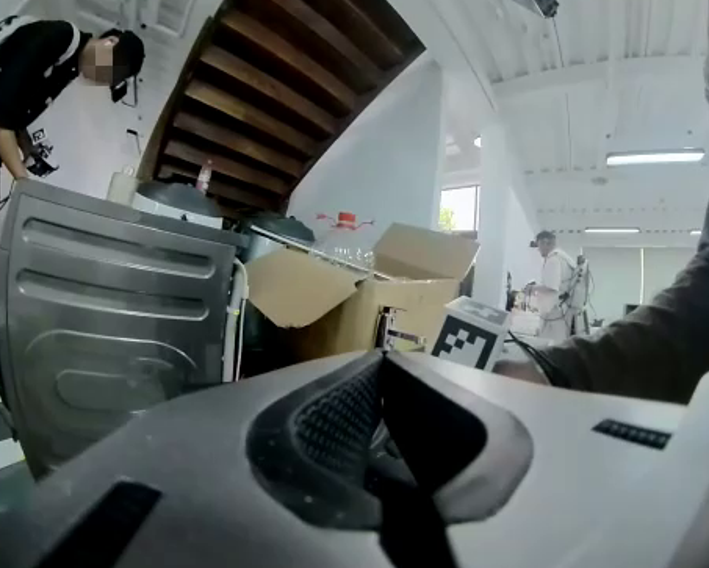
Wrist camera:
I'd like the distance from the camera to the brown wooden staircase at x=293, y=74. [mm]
1268
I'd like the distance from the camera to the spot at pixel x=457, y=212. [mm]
3567
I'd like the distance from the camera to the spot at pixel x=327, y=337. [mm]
759
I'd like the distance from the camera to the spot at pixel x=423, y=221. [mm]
1322
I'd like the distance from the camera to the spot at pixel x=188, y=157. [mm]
1626
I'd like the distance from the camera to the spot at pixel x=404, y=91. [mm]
1438
